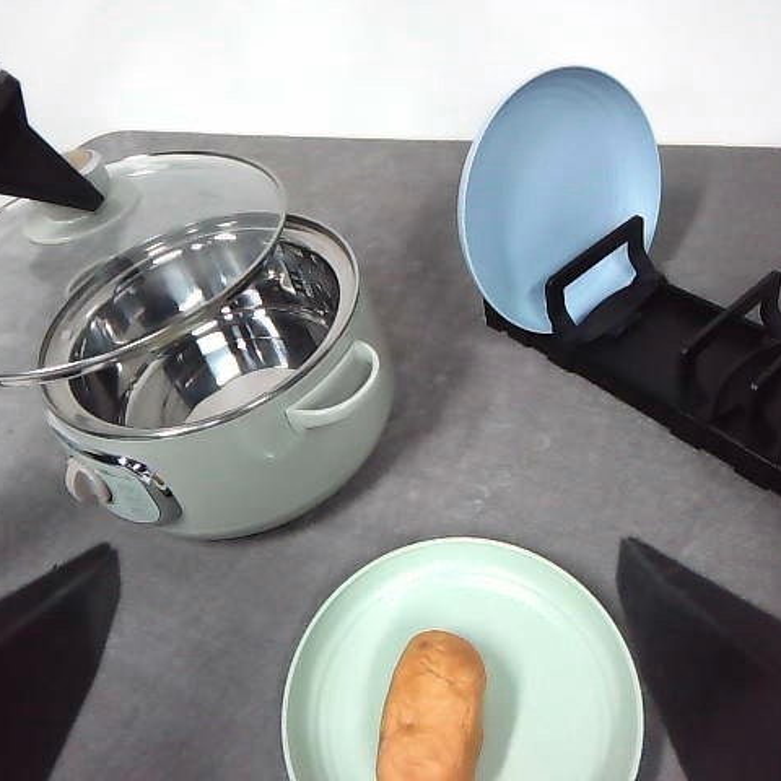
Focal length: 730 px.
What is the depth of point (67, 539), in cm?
58.1
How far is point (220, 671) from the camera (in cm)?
47.8
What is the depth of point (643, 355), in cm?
57.5
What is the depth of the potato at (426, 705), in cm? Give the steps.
Real span ≈ 5.1 cm
Endpoints: (385, 703), (482, 710)
Apparent span = √((482 − 385)² + (710 − 703)²) = 97 px
Distance from the camera = focal length × real span / apparent span = 730 × 5.1 / 97 = 38.4 cm
